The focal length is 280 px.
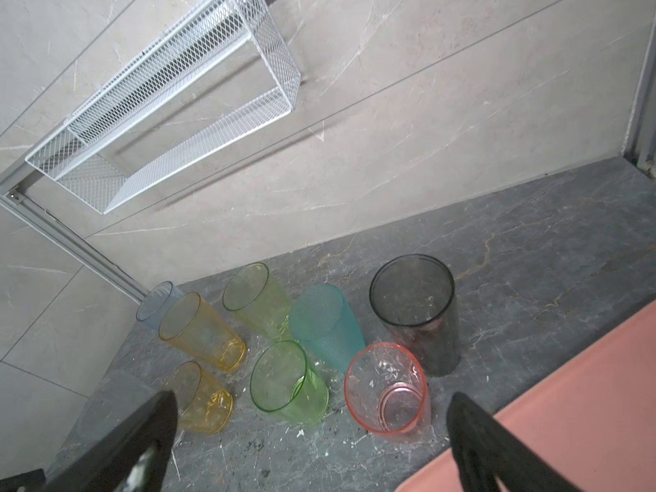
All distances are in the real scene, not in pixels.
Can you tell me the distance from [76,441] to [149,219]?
47.4cm

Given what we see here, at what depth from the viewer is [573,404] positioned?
28.8 centimetres

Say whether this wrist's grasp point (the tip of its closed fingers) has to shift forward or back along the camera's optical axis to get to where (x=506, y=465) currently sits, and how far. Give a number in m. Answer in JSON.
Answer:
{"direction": "back", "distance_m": 0.026}

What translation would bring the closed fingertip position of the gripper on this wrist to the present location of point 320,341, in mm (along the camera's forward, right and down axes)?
(235, -3, 56)

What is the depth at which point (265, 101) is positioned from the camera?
0.413 m

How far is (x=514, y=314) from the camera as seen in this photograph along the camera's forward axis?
14.29 inches

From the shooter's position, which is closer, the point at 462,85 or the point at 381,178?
the point at 462,85

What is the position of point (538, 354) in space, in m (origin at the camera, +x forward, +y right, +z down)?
(0.326, 0.236, 0.115)

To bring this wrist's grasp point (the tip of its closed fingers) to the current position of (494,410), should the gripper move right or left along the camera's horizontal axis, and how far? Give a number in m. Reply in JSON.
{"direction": "right", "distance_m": 0.186}

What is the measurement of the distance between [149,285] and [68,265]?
8.12 inches

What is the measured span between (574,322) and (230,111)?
0.560m

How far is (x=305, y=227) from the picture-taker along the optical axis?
0.630 metres

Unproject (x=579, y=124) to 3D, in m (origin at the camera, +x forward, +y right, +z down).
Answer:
(0.451, 0.386, -0.175)

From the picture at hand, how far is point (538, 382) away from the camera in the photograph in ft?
1.006

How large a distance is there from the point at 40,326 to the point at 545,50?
111.7cm

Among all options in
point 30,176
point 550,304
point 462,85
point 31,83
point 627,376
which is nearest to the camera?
point 627,376

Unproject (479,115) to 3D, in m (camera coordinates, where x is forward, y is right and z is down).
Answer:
(0.450, 0.237, -0.193)

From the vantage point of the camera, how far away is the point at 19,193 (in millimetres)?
634

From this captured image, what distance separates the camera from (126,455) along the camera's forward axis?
0.067 m

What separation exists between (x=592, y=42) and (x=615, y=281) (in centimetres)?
29.2

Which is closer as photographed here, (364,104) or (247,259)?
(364,104)

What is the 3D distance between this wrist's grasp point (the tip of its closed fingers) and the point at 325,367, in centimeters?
35.4

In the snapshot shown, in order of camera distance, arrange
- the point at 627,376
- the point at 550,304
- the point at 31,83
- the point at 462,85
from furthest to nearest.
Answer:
the point at 31,83, the point at 462,85, the point at 550,304, the point at 627,376

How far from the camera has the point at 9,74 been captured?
45.0 cm

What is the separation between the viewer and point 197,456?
1.365ft

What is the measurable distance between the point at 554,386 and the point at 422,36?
0.429 m

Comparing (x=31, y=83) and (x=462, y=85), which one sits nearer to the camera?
(x=462, y=85)
